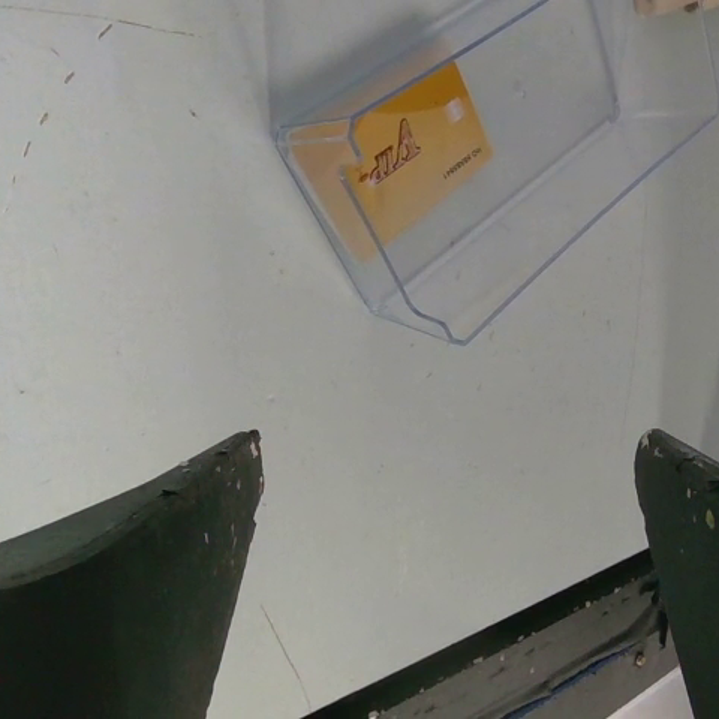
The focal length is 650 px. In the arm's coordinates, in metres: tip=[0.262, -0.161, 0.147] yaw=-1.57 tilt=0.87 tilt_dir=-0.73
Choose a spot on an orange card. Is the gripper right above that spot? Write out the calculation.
Orange card: at (412, 146)
Going straight down, the gripper lands at: (229, 336)
Offset right in the picture ≈ 0.081 m
Offset up in the picture ≈ 0.074 m
Picture right, in the arm's axes = (cos(yaw), sin(yaw)) = (cos(-1.57), sin(-1.57)) = (0.001, -1.000)
Picture up, in the arm's axes = (-sin(yaw), cos(yaw)) = (1.000, 0.001)
Move = offset right × picture right + offset up × picture up = 0.081 × (0.001, -1.000) + 0.074 × (1.000, 0.001) = (0.074, -0.081) m
Goal = tip + move = (0.262, -0.161) + (0.074, -0.081) = (0.336, -0.242) m
Length of the move = √(0.074² + (-0.081)²) = 0.110 m
Lined up (within 0.02 m)? 0.110 ≥ 0.02, so no
